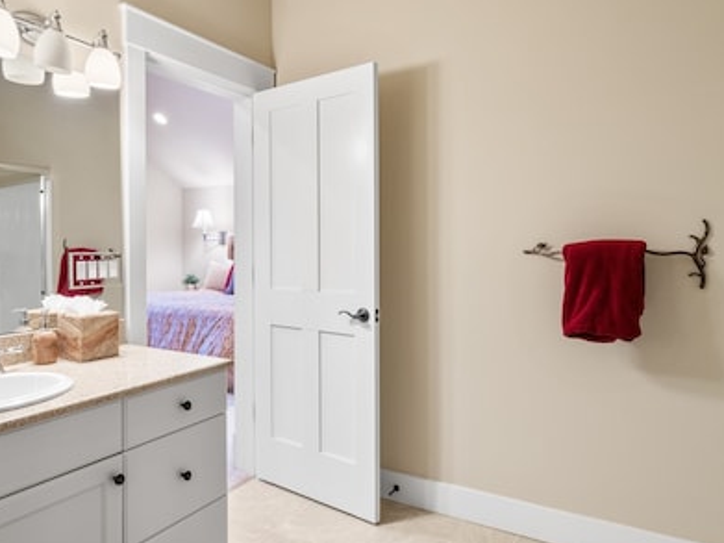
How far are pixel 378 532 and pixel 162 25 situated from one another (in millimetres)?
2424

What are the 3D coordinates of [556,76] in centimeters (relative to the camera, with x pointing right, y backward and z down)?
(79, -228, -80)

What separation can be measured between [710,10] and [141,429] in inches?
94.5

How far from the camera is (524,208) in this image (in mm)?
2363

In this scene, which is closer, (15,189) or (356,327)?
(15,189)

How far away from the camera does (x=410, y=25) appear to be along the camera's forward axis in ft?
8.49

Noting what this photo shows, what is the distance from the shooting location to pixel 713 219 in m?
2.05

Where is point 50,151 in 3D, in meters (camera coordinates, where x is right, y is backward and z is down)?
(-1.15, -1.90, -0.45)

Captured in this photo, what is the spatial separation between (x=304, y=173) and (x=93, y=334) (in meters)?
1.26

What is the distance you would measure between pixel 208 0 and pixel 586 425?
2583 mm

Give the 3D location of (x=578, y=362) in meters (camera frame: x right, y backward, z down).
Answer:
(0.88, -2.29, 0.37)

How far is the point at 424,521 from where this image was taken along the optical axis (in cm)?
250

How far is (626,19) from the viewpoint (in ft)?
7.07

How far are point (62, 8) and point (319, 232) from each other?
54.4 inches

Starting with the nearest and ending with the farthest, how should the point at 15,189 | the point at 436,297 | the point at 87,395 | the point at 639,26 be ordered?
the point at 87,395, the point at 15,189, the point at 639,26, the point at 436,297

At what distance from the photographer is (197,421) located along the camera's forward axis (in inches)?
68.0

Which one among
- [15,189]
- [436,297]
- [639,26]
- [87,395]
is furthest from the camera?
[436,297]

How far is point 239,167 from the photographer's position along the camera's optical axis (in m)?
2.91

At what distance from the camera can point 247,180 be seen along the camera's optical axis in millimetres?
2877

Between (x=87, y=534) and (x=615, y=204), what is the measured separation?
2.13 metres

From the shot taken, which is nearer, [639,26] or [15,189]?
[15,189]

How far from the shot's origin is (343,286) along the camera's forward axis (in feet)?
8.29
